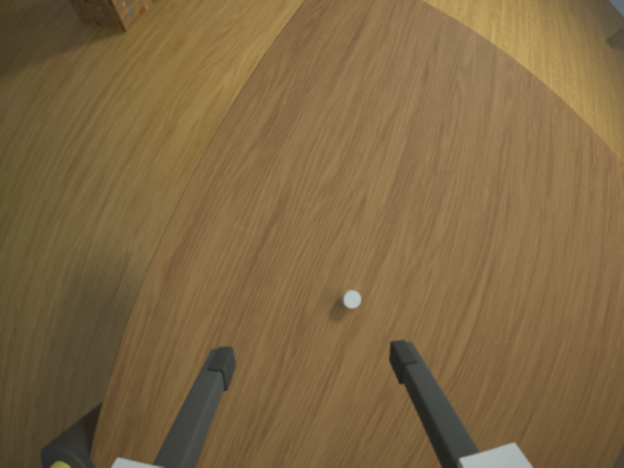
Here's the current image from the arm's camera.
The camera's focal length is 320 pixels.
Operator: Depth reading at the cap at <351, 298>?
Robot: 13.2 inches from the camera.
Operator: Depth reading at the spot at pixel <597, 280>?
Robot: 16.5 inches from the camera.
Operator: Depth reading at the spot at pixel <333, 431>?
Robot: 12.8 inches from the camera.
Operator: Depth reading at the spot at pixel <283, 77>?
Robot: 14.6 inches from the camera.
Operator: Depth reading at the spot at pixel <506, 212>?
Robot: 15.6 inches from the camera.
